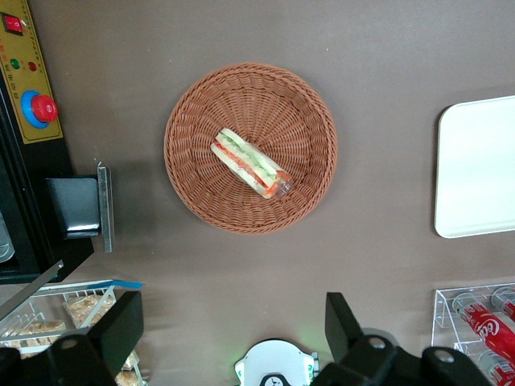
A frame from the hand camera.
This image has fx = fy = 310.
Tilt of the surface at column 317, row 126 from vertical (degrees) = 29°
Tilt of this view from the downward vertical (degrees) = 19°
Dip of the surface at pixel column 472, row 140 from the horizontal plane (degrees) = 0°
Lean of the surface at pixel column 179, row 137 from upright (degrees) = 31°
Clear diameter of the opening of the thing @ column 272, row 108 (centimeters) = 27.4 cm
